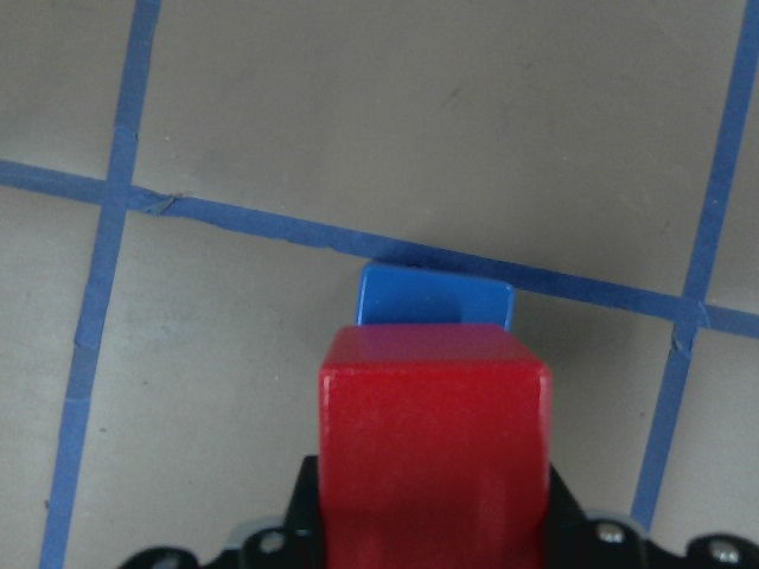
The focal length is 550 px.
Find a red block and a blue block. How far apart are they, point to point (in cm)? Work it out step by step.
Red block: pixel (435, 409), depth ≈ 11.6 cm
Blue block: pixel (396, 295), depth ≈ 17.6 cm
Difference across the image ≈ 2.4 cm
Depth difference = 17.6 - 11.6 = 6.0 cm
Straight-line distance = sqrt(difference across the image^2 + depth difference^2) = sqrt(2.4^2 + 6.0^2) = 6.5 cm
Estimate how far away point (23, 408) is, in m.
0.223
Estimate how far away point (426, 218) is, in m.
0.223
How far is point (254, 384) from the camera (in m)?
0.225
